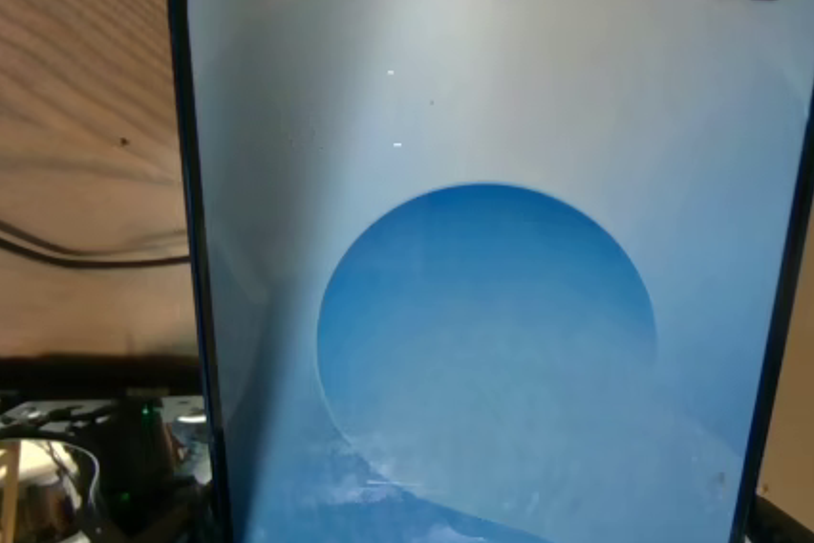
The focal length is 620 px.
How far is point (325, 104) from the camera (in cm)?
7.3
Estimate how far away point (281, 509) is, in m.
0.09
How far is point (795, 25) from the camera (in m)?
0.07
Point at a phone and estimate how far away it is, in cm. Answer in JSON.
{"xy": [501, 148], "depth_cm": 7.4}
